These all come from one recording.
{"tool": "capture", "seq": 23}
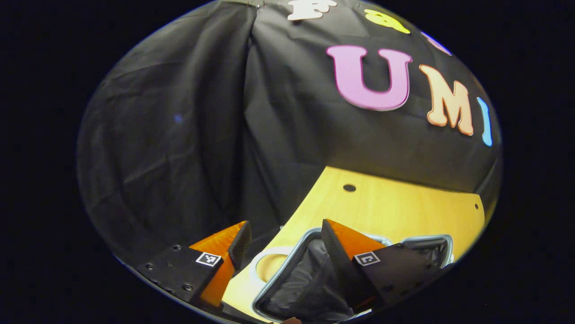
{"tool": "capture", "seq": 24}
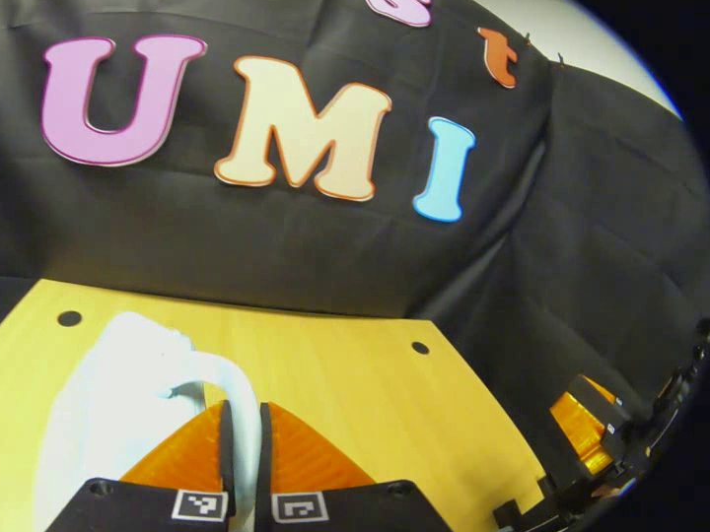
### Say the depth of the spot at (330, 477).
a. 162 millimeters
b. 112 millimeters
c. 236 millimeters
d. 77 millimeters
d.

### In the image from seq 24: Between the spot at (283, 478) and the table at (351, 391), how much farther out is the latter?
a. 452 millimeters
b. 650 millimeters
a.

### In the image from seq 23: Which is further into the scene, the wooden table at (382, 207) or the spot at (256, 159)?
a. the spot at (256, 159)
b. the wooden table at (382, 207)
a.

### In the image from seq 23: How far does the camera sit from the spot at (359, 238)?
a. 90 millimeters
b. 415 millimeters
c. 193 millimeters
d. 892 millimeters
a.

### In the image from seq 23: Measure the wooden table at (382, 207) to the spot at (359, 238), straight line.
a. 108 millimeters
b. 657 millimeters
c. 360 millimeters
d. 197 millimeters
c.

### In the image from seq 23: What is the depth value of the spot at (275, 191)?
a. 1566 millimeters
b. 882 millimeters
b.

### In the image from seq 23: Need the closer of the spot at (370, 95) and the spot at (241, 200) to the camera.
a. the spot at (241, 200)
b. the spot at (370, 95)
b.

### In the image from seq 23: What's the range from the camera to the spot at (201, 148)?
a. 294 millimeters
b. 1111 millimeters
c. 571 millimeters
c.

